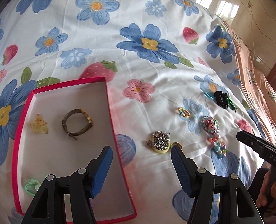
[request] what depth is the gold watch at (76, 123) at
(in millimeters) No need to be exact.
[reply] 212
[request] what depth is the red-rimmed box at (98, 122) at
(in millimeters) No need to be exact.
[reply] 220
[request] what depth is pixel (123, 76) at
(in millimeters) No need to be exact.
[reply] 315
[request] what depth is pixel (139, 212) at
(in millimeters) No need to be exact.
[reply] 125
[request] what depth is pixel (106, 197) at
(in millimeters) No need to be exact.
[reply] 136
